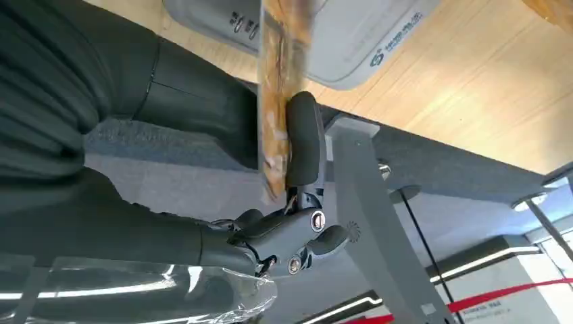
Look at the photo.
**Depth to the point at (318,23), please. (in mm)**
It's 144 mm away.

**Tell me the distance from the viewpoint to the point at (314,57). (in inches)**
About 6.2 in.

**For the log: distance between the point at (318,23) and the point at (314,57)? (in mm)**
roughly 18 mm

